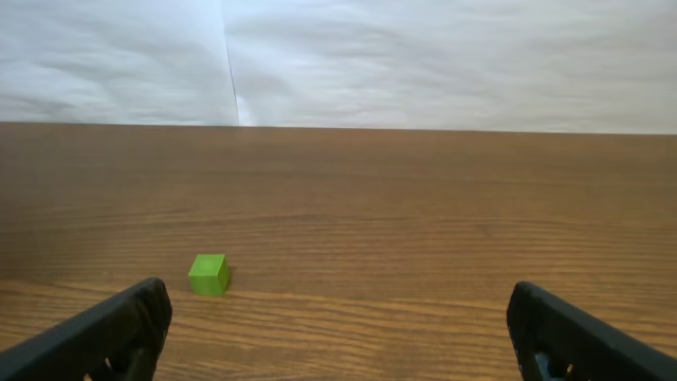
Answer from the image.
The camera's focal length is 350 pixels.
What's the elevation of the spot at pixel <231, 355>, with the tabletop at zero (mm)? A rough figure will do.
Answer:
0 mm
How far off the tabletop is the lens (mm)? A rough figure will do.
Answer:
251 mm
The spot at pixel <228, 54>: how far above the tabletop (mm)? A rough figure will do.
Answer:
130 mm
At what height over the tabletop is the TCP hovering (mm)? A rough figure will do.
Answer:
171 mm
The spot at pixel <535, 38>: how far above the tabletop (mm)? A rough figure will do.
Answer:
156 mm
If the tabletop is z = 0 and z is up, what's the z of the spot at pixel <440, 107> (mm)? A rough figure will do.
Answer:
43 mm
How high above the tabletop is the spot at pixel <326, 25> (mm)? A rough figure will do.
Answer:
174 mm
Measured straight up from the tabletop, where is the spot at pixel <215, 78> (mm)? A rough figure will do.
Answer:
90 mm
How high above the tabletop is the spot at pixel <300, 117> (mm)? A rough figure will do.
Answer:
19 mm
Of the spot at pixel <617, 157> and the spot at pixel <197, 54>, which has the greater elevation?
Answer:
the spot at pixel <197, 54>
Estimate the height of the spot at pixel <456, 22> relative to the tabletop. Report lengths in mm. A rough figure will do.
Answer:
178 mm
